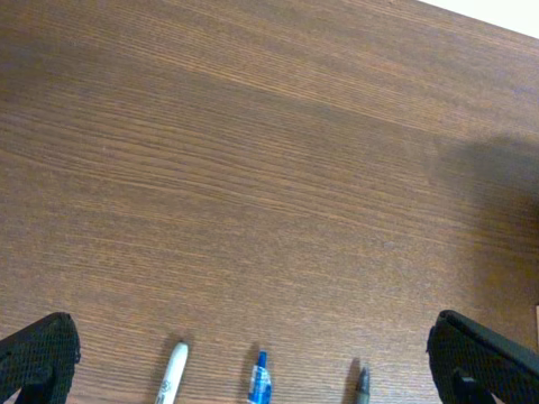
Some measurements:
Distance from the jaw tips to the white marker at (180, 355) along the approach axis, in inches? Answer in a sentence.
The along-axis distance from the fingertips to the white marker at (180, 355) works out to 4 inches.
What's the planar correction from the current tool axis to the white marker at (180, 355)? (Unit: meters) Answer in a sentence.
Aligning the claw with the white marker at (180, 355) in the tool frame takes 0.05 meters left and 0.13 meters down.
